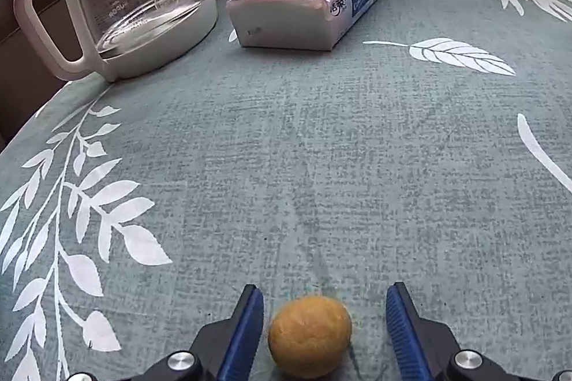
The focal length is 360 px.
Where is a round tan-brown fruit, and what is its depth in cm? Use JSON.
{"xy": [309, 336], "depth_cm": 10.4}
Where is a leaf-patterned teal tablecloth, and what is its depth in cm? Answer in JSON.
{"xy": [386, 168], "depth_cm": 16.4}
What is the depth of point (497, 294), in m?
0.118
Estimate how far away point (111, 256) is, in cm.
16.3
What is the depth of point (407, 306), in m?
0.103
